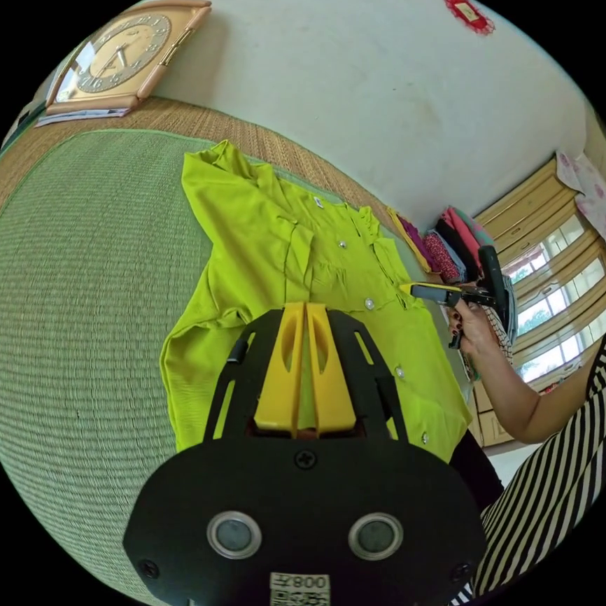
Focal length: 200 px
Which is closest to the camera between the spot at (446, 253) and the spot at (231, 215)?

The spot at (231, 215).

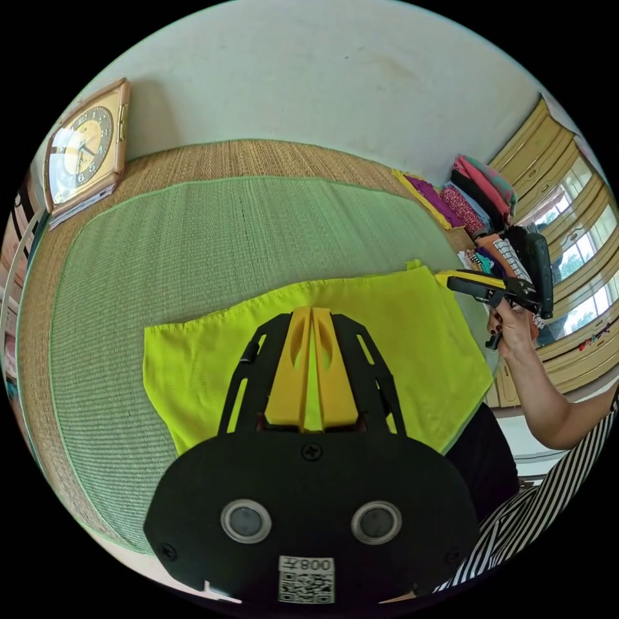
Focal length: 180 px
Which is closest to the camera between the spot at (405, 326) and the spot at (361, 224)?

The spot at (405, 326).

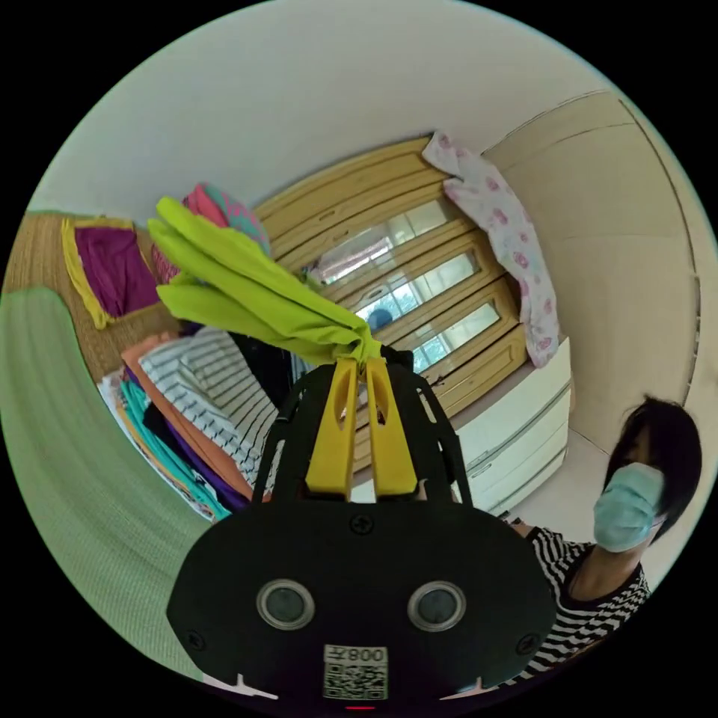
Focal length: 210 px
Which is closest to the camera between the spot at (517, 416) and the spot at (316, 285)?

The spot at (316, 285).

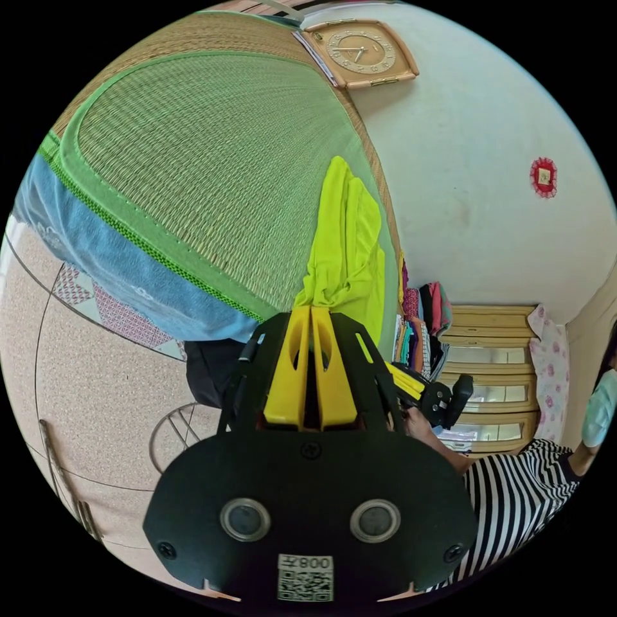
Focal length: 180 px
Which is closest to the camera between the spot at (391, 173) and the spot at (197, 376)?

The spot at (197, 376).

